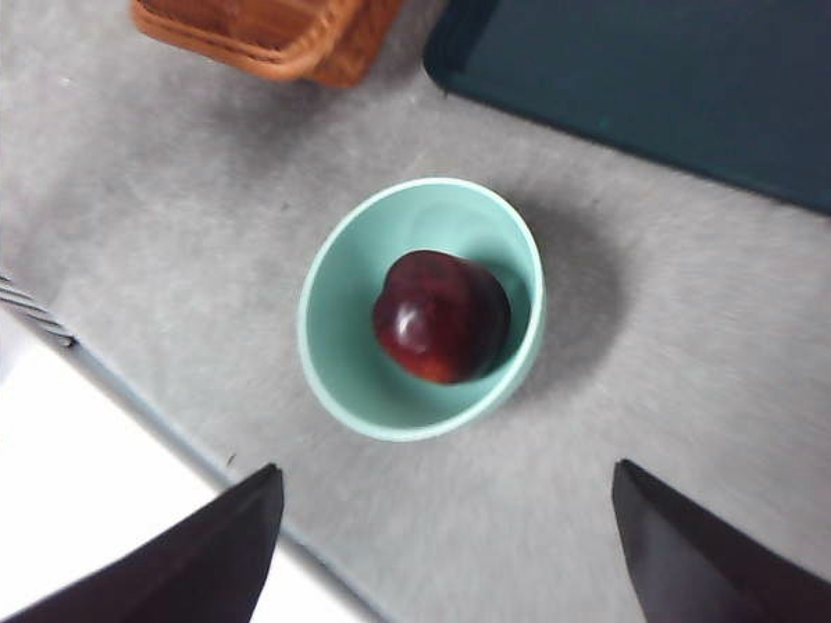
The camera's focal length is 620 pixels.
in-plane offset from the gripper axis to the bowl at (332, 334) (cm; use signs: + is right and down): [-5.8, 4.3]
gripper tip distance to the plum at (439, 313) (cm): 14.5
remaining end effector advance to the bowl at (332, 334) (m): 0.190
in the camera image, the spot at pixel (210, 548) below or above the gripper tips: below
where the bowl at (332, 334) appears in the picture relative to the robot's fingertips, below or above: above
